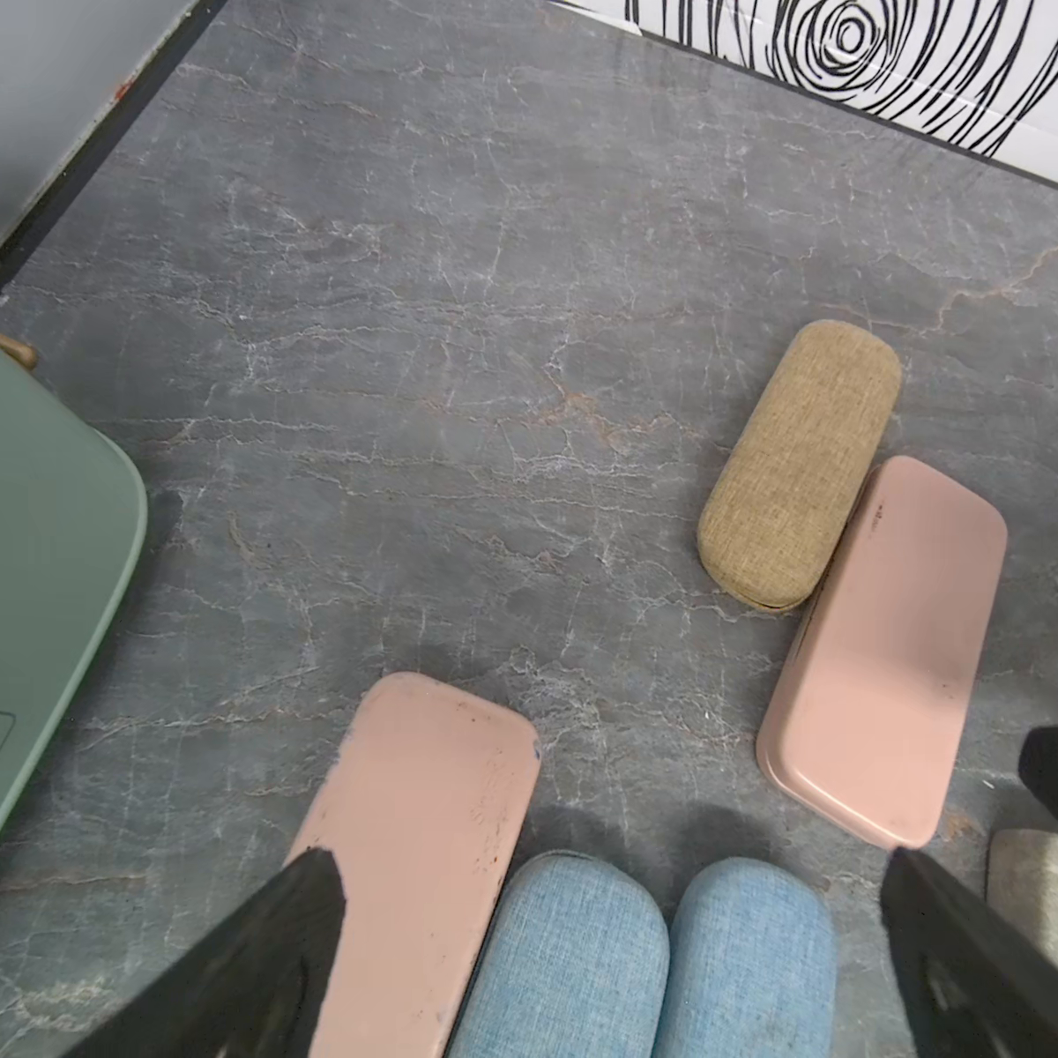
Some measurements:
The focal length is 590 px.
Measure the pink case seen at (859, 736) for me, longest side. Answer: 16.2 cm, roughly.
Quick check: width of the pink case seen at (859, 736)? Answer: It's about 7.5 cm across.
